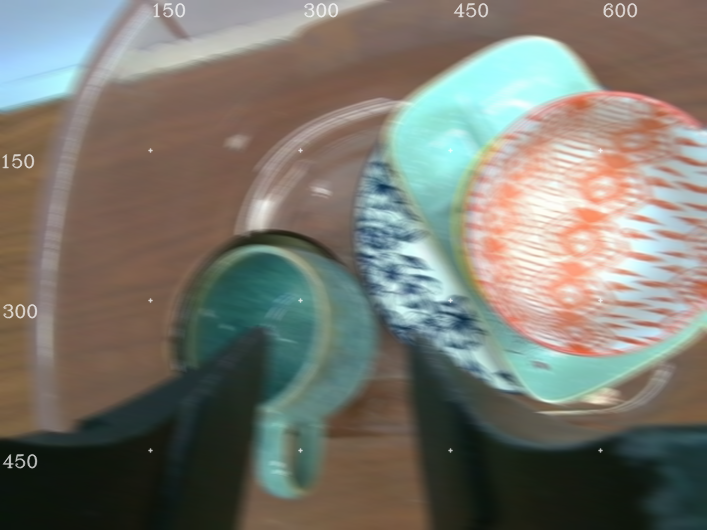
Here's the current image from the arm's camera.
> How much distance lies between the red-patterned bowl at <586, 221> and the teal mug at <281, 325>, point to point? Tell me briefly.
approx 0.189 meters
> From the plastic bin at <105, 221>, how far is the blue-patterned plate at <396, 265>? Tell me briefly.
About 0.248 meters, straight-line.
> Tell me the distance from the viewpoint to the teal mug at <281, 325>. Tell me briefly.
That's 0.274 meters.
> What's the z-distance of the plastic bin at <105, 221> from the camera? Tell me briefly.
The camera is 0.357 meters from the plastic bin at <105, 221>.
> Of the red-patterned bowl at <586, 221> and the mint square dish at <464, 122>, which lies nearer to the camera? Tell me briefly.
The red-patterned bowl.
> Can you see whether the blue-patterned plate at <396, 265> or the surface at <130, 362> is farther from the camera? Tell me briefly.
The surface at <130, 362>, I'd say.
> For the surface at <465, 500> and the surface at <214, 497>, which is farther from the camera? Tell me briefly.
That's the surface at <214, 497>.
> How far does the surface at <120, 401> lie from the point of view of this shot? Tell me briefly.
0.347 meters.
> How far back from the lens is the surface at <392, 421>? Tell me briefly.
About 0.336 meters from the camera.
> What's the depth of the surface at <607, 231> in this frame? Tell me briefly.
Close to 0.233 meters.
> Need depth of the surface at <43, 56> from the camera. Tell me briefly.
The surface at <43, 56> sits about 0.356 meters away.
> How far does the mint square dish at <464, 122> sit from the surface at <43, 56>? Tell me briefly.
Looks like 0.351 meters.
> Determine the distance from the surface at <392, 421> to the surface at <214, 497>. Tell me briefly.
Best guess: 0.257 meters.
